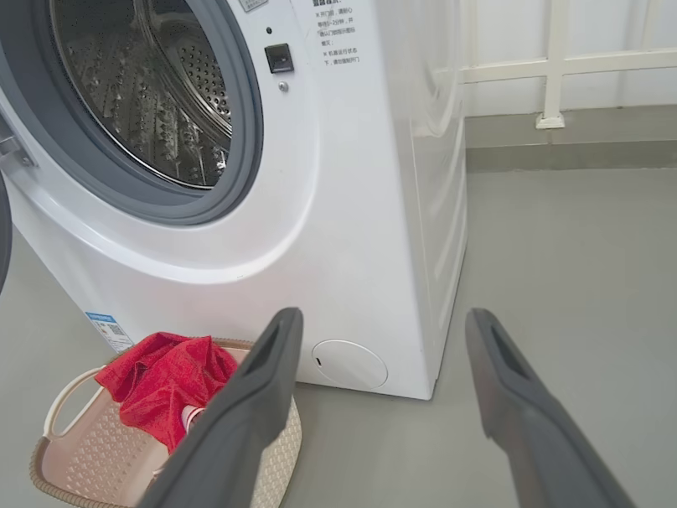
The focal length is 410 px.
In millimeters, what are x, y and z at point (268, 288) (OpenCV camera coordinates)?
(-79, 40, 484)

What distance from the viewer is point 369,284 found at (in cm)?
42.4

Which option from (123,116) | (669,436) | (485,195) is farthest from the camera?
(485,195)

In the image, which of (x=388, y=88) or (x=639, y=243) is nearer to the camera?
(x=388, y=88)

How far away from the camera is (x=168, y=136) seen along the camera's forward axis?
69.3 centimetres

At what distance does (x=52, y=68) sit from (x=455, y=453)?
2.115ft

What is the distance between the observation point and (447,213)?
56.3 centimetres

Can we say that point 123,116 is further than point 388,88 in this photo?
Yes

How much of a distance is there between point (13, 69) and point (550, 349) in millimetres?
731

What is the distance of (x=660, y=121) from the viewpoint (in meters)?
0.873

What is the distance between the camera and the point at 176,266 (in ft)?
1.797

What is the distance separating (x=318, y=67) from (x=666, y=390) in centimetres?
53.8

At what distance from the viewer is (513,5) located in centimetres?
86.6

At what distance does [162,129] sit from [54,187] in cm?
20.2

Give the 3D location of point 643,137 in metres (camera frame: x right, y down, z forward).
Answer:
(0.664, -0.253, 0.832)

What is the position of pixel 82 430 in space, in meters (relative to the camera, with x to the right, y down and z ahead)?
(-0.313, 0.217, 0.523)

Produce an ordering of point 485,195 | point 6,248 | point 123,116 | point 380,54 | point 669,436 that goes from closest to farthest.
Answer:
1. point 380,54
2. point 669,436
3. point 6,248
4. point 123,116
5. point 485,195

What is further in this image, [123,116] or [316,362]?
[123,116]

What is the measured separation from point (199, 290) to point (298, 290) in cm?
14.6

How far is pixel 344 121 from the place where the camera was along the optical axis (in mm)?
327

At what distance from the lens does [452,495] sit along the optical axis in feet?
1.435

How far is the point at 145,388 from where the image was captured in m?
0.471

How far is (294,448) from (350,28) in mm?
453
